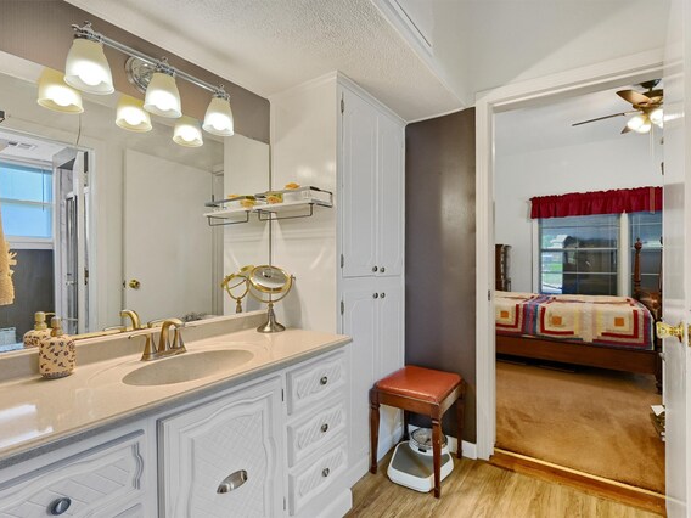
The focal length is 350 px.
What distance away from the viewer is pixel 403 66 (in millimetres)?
1637

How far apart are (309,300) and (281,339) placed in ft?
0.94

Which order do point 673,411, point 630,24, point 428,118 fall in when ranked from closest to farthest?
point 673,411, point 630,24, point 428,118

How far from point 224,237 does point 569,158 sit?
5.47 m

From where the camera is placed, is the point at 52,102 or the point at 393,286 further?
the point at 393,286

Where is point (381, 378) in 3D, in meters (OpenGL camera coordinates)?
(0.22, -0.71, -2.06)

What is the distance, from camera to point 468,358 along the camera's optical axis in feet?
6.93

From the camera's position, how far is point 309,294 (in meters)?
1.82

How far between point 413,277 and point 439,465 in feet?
3.58

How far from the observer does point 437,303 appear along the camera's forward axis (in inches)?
87.9

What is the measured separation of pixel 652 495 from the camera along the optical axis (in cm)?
170

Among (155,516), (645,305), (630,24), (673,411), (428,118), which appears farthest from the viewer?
(645,305)

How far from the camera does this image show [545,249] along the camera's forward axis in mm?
5533

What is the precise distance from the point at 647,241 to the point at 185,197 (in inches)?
234

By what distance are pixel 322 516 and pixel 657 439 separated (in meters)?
2.28

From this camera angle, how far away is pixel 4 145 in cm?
102

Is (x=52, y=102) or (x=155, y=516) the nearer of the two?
(x=155, y=516)

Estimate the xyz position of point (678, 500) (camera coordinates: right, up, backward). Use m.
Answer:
(1.14, -0.83, -1.15)

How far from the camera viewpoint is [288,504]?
1338 millimetres

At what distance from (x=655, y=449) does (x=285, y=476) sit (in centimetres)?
234

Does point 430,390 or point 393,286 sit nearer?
point 430,390

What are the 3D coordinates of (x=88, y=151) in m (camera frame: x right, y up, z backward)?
(-0.97, 0.41, -1.36)

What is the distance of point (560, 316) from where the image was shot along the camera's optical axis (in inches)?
135
